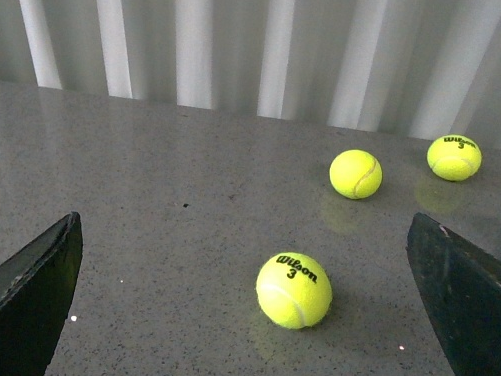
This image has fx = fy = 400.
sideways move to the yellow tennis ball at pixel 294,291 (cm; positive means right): 7.1
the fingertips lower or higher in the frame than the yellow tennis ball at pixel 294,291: higher
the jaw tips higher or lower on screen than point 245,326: higher
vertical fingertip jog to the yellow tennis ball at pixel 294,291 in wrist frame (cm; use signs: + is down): 21.8
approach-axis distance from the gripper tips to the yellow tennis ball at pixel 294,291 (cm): 16.3
